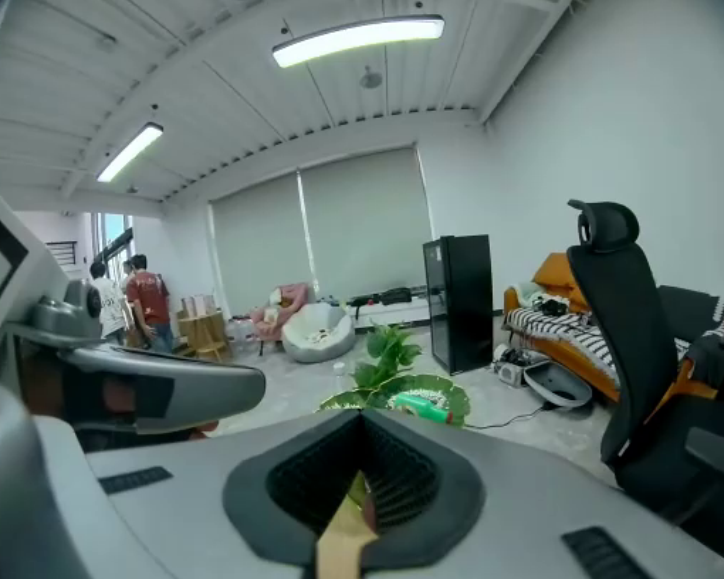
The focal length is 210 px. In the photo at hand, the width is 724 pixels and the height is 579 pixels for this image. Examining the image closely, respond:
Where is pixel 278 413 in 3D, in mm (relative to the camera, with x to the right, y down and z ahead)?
(-642, 946, 1431)

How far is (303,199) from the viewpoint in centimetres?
307.1

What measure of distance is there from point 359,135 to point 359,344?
2.87 m

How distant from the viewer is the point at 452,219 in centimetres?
269.3

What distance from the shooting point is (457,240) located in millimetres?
1443

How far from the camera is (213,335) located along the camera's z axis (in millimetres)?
2584

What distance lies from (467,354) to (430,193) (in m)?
2.13

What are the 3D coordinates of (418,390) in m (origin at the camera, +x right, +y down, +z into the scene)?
(0.104, 0.187, 0.363)

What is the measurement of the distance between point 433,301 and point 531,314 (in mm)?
853

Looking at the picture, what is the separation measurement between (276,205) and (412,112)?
7.937 feet

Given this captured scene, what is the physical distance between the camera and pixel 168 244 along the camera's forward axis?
3278mm

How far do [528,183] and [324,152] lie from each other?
2647mm

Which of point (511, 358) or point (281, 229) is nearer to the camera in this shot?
point (511, 358)

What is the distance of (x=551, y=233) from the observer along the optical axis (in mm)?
1727

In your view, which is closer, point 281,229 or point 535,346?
point 535,346

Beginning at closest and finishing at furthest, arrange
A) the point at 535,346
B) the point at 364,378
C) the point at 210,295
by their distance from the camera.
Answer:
the point at 364,378
the point at 535,346
the point at 210,295

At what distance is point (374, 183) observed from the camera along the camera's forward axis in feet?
9.59

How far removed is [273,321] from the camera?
2.56m

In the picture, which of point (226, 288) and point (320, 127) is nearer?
point (320, 127)

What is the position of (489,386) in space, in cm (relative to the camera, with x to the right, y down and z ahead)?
(91.8, 69.3, 131.7)

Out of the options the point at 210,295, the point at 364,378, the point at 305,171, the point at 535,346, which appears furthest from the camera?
the point at 305,171

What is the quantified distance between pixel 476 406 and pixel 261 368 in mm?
2273

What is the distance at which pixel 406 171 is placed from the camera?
9.319 feet
